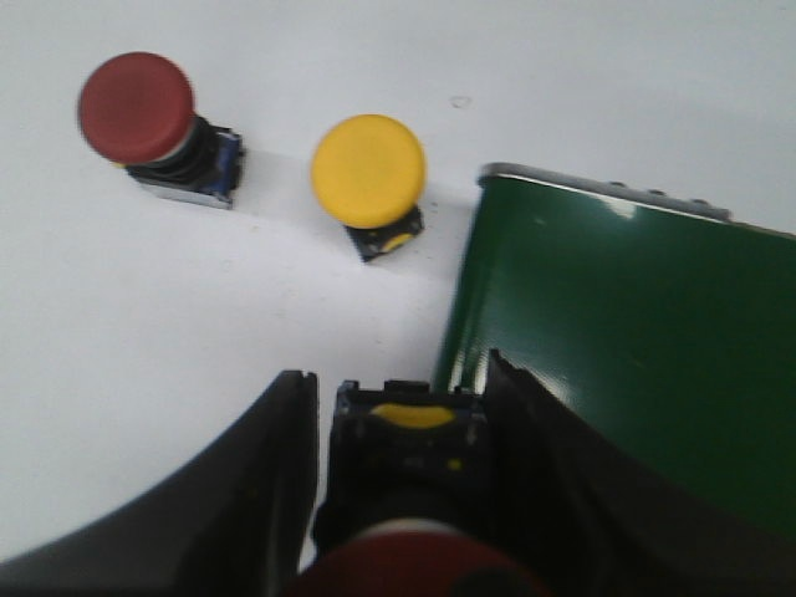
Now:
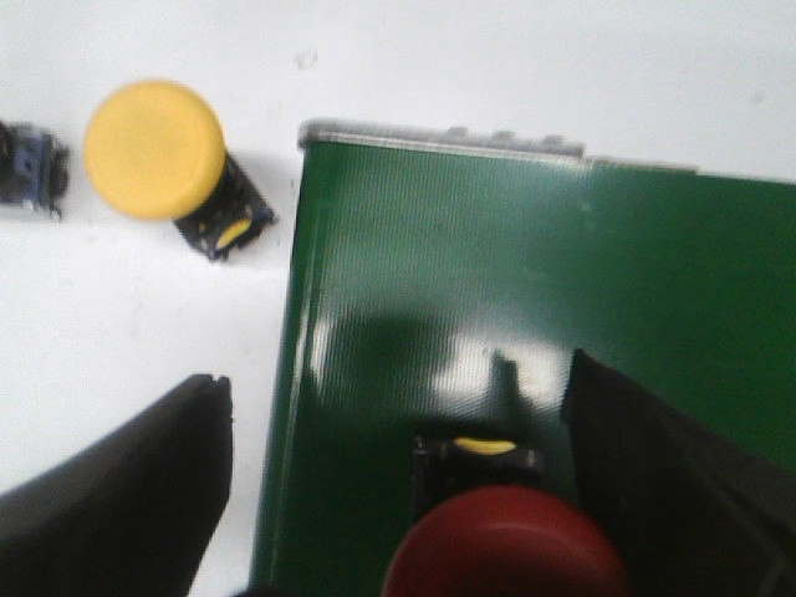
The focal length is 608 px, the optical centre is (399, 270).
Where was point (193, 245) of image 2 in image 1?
[359, 248]
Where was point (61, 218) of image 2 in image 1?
[231, 207]
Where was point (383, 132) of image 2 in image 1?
[558, 179]
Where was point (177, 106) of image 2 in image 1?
[392, 137]
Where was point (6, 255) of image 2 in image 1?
[180, 233]
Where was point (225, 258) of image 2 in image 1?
[370, 260]
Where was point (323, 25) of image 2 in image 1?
[477, 68]
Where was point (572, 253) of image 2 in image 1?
[706, 302]
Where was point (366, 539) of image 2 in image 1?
hidden
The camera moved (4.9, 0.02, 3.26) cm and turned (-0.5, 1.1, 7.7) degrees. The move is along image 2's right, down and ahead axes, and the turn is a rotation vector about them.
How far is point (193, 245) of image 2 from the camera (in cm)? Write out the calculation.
Match in image 1: (359, 248)
Lens distortion: small
Without the rotation = (359, 248) rotated by (0.5, -1.1, -7.7) degrees = (344, 249)
Shift in x = 344 - 193 = 151 px
Pixels from centre = 344 - 399 = -55 px
Depth = (focal length * move right - pixels from centre * move ahead) / shift = (608 * 4.9 - (-55) * 3.26) / 151 = (2979.2 - (-179.3)) / 151 = 3158.5 / 151 = 20.9 cm
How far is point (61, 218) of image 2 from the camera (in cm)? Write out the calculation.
Match in image 1: (231, 207)
Lens distortion: small
Without the rotation = (231, 207) rotated by (0.5, -1.1, -7.7) degrees = (211, 225)
Shift in x = 211 - 61 = 150 px
Pixels from centre = 211 - 399 = -188 px
Depth = (focal length * move right - pixels from centre * move ahead) / shift = (608 * 4.9 - (-188) * 3.26) / 150 = (2979.2 - (-612.88)) / 150 = 3592.08 / 150 = 23.9 cm
